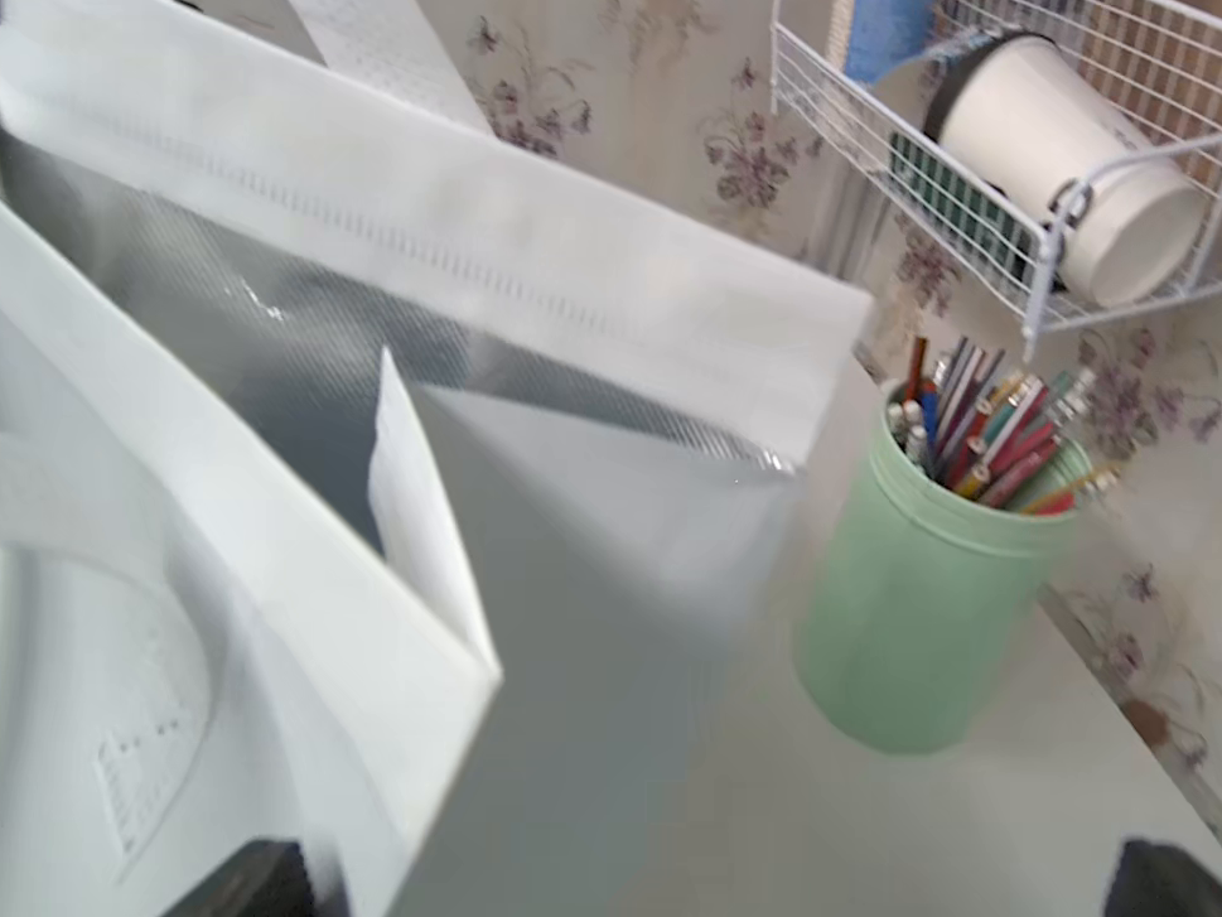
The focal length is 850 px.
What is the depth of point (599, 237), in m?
0.116
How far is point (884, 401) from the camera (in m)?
0.413
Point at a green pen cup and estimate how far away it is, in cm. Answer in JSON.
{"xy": [935, 569], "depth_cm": 38.0}
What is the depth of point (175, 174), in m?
0.127
